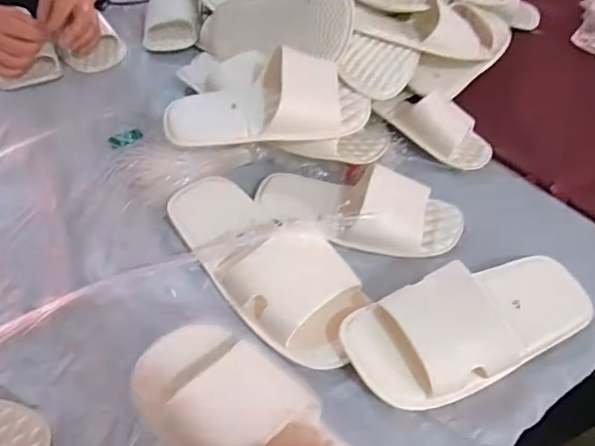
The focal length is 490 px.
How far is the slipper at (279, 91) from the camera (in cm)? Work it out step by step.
Edge pixels: (163, 114), (369, 101)
Real span across the line of sight: about 24.1 cm
Span in the image = sqrt((369 - 163)^2 + (114 - 101)^2) = 206 px
Depth = focal length * real span / span in the image = 490 * 24.1 / 206 = 57.3 cm
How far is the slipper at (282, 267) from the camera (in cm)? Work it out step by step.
Edge pixels: (187, 184), (345, 365)
Real span across the line of sight: about 25.0 cm
Span in the image = sqrt((345 - 187)^2 + (365 - 184)^2) = 240 px
Depth = focal length * real span / span in the image = 490 * 25.0 / 240 = 51.0 cm
